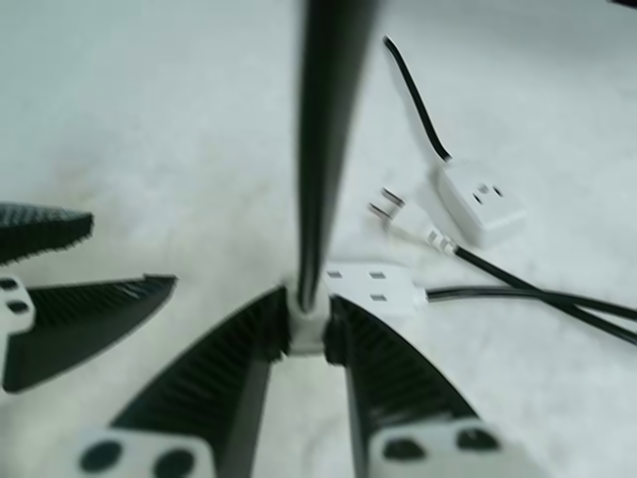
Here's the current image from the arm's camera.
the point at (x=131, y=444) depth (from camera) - 0.072 m
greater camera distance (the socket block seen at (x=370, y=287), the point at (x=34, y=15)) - The point at (x=34, y=15)
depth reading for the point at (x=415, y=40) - 0.332 m
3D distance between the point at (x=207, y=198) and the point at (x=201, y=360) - 0.190 m
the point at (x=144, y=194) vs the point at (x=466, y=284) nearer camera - The point at (x=466, y=284)
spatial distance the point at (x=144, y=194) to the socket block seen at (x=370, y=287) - 0.152 m
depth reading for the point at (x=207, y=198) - 0.273 m
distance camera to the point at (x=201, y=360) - 0.097 m
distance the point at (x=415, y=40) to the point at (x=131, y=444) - 0.330 m
